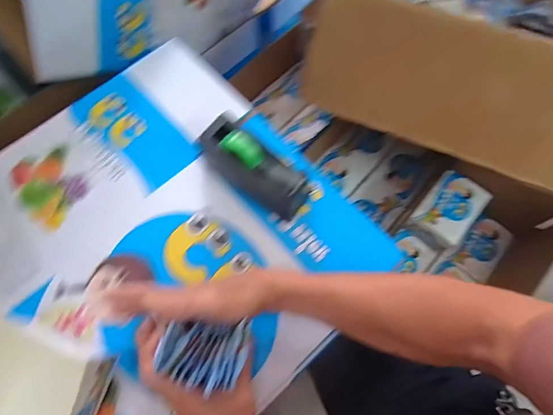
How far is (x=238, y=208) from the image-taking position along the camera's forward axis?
47.3 cm

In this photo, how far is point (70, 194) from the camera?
0.48 metres

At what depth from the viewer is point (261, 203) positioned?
47.5 cm

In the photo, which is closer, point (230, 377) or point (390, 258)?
point (230, 377)

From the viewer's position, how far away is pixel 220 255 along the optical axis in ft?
1.48

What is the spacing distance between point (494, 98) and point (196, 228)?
0.45 meters

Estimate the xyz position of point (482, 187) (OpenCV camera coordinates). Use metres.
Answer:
(0.439, -0.043, 0.749)

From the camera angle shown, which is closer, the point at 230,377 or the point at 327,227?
the point at 230,377

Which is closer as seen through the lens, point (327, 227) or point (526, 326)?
point (526, 326)

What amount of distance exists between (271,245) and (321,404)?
0.26 m

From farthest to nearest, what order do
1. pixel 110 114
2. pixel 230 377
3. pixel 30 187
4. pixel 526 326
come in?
pixel 110 114 > pixel 30 187 > pixel 230 377 > pixel 526 326

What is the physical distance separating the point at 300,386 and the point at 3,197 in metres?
0.51

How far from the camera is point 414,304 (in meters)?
0.32

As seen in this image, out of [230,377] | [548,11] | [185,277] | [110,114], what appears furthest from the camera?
[548,11]

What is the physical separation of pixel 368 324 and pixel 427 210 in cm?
46.3

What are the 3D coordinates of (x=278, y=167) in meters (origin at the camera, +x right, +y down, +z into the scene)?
(0.003, -0.048, 0.425)

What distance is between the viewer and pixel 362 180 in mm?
754

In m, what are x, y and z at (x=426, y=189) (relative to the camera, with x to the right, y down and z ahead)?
(0.317, -0.038, 0.739)

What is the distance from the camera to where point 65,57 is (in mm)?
561

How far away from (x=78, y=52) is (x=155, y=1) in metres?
0.16

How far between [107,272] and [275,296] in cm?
23.6

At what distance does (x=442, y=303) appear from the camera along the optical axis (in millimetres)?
310

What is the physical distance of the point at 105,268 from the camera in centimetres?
44.3
